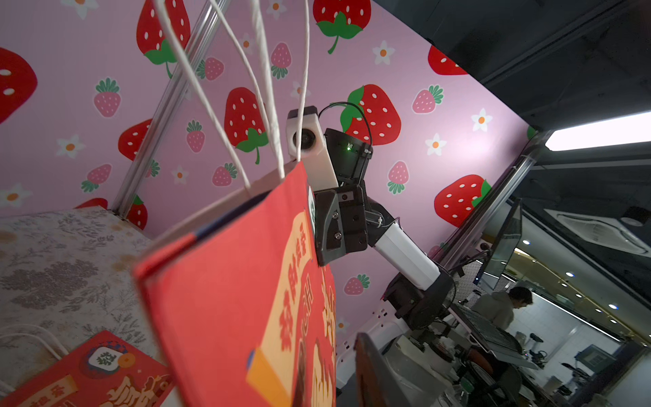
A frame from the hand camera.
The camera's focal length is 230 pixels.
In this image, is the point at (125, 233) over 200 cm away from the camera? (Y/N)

N

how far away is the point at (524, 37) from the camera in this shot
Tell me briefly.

Roughly 178.9 cm.

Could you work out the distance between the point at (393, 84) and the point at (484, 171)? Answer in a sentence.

My estimate is 35.5 cm.

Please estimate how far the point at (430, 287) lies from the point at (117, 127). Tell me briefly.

Roughly 85.7 cm in a straight line.

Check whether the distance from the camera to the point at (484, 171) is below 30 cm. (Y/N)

N

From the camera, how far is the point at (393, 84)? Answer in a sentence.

It's roughly 64.2 cm from the lens.

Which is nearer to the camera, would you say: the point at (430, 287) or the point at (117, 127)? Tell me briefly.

Should be the point at (430, 287).

